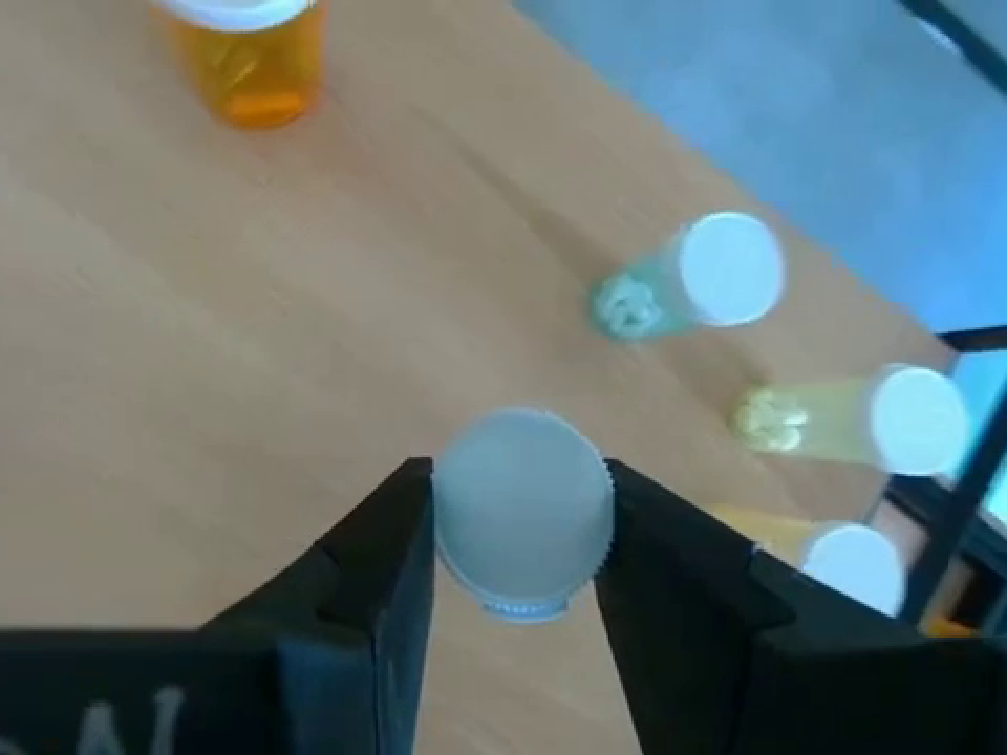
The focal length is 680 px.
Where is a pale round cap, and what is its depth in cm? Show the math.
Location: (521, 483)
Endpoints: (522, 410), (522, 621)
Apparent size = 621 - 410 = 211 px
Actual size: about 3.0 cm
Distance from the camera = focal length * actual size / apparent size = 680 * 3.0 / 211 = 9.7 cm
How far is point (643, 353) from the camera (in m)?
0.213
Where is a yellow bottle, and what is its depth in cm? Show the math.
Location: (223, 59)
Endpoints: (181, 63), (319, 63)
Apparent size = 319 - 181 = 138 px
Actual size: about 3.9 cm
Distance from the camera = focal length * actual size / apparent size = 680 * 3.9 / 138 = 19.2 cm
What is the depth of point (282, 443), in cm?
19.4
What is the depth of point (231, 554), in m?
0.191
